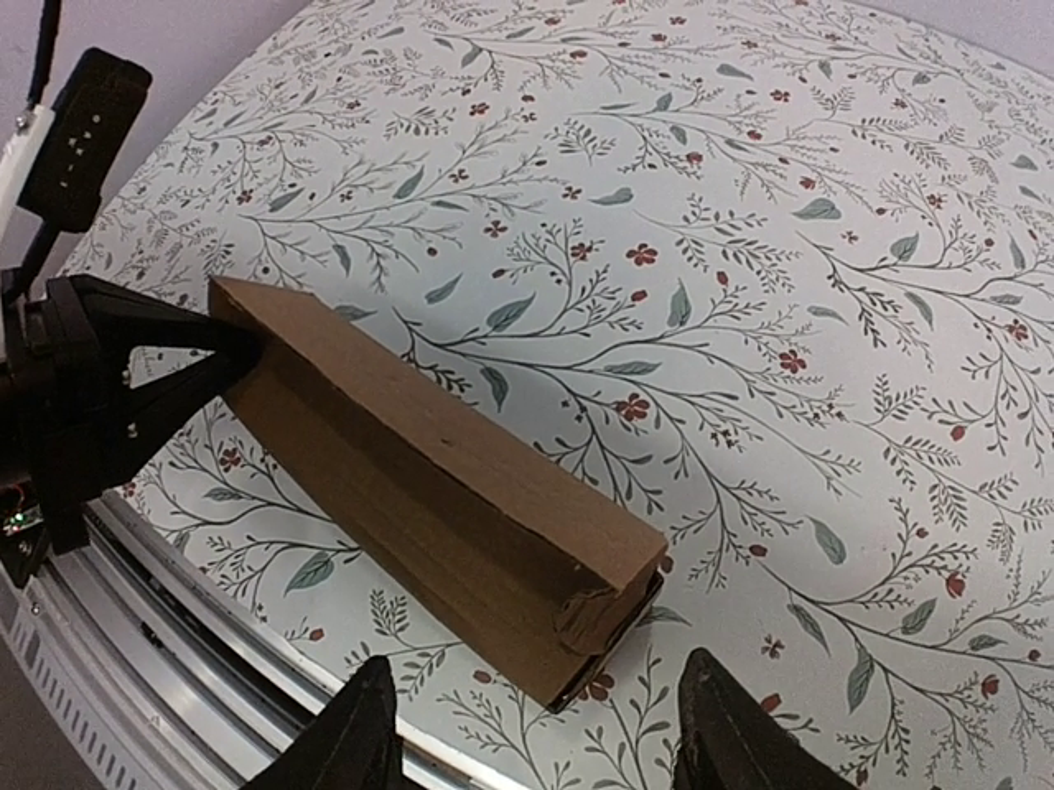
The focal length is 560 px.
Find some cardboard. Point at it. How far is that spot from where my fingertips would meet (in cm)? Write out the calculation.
Where the fingertips would meet: pixel (535, 680), depth ~ 9.3 cm
Cardboard: pixel (532, 566), depth ~ 15.3 cm
Forward = object depth - fingertip depth = 15.3 - 9.3 = 6.0 cm
Right of the fingertips ~ 0.0 cm
Down from the fingertips ~ -0.3 cm
Distance = sqrt(forward**2 + right**2 + down**2) = sqrt(6.0**2 + 0.0**2 + (-0.3)**2) = 6.0 cm
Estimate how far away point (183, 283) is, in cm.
38.1
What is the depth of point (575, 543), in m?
0.14
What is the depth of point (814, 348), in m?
0.27
